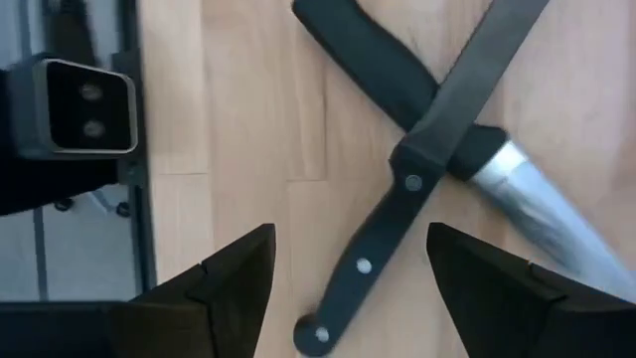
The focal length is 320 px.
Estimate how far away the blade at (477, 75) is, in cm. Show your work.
Real size ≈ 1.5 cm
Edge pixels: (456, 62), (494, 86)
Size in the image = √((494 − 456)² + (86 − 62)²) = 45 px
Depth = focal length × real size ÷ size in the image = 320 × 1.5 ÷ 45 = 10.7 cm
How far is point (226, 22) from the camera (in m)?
0.161
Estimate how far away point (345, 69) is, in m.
0.130
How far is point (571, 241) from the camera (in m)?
0.112
